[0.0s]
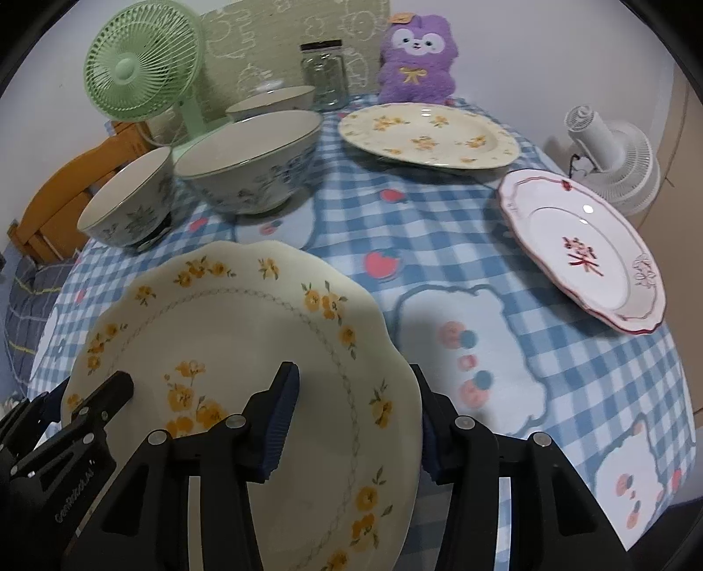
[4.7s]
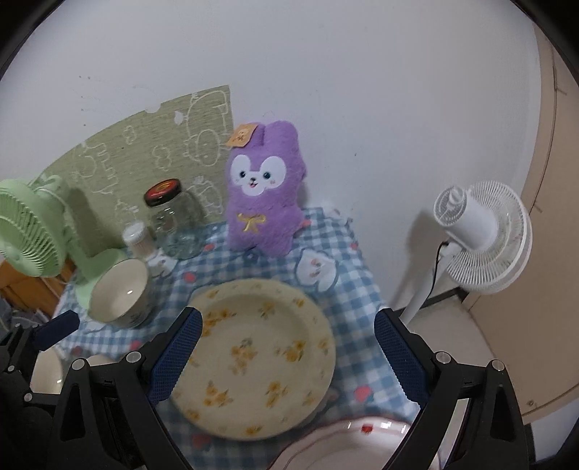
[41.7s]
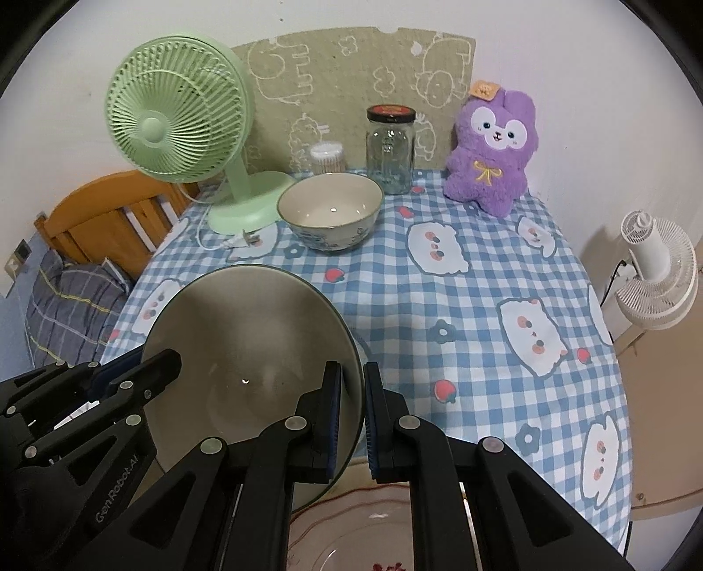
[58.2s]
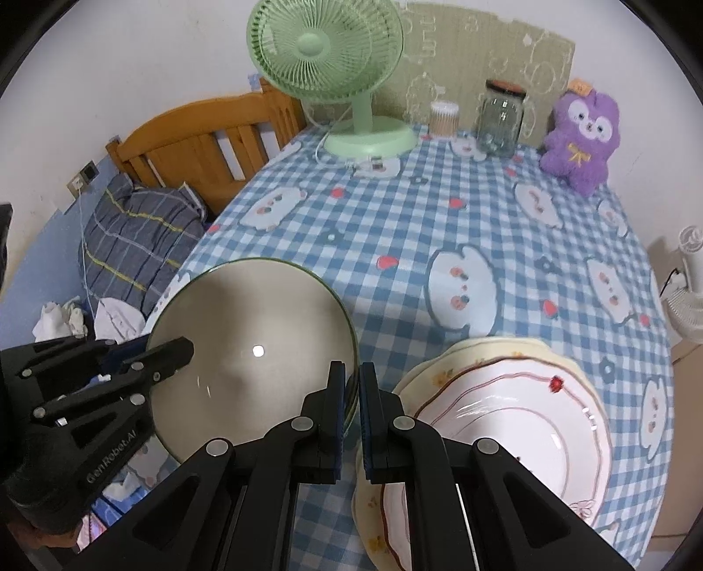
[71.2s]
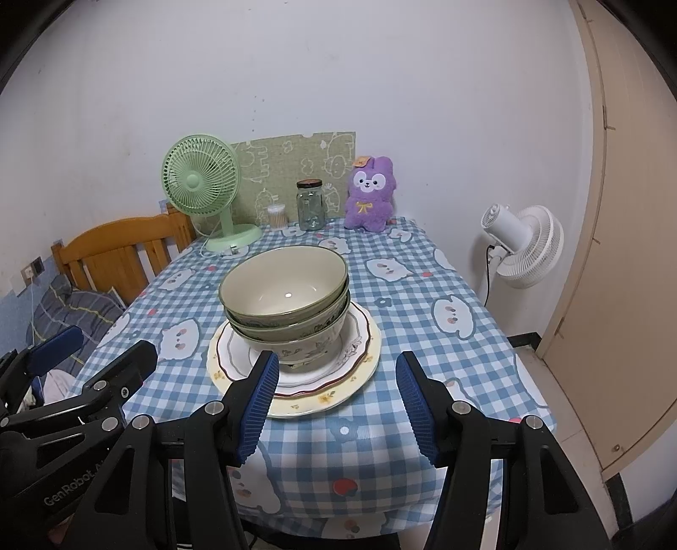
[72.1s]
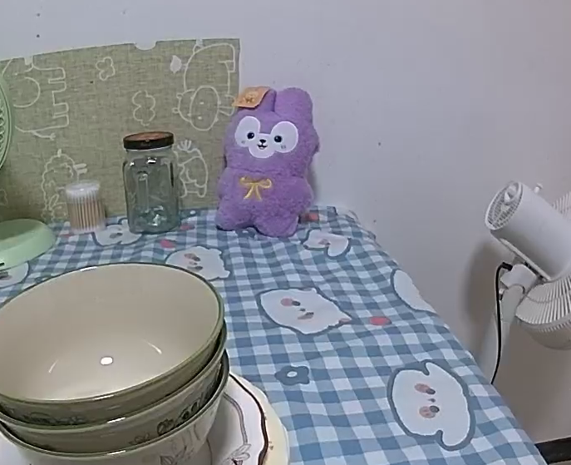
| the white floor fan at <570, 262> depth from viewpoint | 72.8 centimeters |
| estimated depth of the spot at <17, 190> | 74.6 centimeters |
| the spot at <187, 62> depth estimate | 74.2 centimeters |
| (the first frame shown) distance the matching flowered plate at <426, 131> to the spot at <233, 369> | 34.0 centimeters |
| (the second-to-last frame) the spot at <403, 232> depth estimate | 66.3 centimeters |
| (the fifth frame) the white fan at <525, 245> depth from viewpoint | 62.8 centimeters |
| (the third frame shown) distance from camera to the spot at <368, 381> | 10.2 centimeters |
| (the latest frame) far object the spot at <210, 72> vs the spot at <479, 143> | the spot at <479, 143> |
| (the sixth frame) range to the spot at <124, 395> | 17.8 centimeters |
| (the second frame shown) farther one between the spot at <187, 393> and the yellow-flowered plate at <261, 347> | the yellow-flowered plate at <261, 347> |
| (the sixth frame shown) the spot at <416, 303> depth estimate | 54.0 centimeters |
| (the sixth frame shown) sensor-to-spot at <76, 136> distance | 74.2 centimeters |
